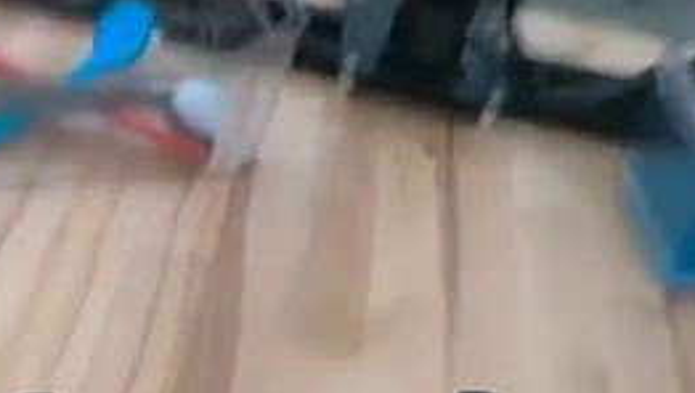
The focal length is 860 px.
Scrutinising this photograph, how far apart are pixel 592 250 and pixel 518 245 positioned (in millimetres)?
51

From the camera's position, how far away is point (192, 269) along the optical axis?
0.483 metres

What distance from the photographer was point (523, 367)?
0.494 meters

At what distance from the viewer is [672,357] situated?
1.744 feet

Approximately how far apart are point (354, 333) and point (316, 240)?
0.073 meters

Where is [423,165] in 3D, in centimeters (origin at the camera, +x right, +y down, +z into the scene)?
(4.8, -1.9, 61.3)

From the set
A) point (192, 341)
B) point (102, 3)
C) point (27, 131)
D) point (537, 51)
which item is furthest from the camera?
point (537, 51)

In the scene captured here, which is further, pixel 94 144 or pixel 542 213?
pixel 542 213

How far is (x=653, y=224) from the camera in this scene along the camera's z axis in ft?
1.972

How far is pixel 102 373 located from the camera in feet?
1.350

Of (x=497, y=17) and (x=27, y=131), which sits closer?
(x=27, y=131)

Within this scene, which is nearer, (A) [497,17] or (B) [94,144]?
(B) [94,144]

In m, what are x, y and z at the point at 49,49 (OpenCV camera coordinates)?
(-0.216, -0.108, 0.609)

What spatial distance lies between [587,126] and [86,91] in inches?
14.64

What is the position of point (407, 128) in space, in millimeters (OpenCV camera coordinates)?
(39, -47, 645)

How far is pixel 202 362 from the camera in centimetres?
43.5

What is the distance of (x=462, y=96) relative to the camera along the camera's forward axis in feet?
2.164

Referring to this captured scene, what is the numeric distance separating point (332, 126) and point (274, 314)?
19.0 centimetres

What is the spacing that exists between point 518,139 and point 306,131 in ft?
0.528

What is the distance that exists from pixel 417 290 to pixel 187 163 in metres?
0.164

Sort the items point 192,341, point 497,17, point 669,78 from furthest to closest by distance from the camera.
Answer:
point 497,17 → point 669,78 → point 192,341

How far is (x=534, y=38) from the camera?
0.781m

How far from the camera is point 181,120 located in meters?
0.532
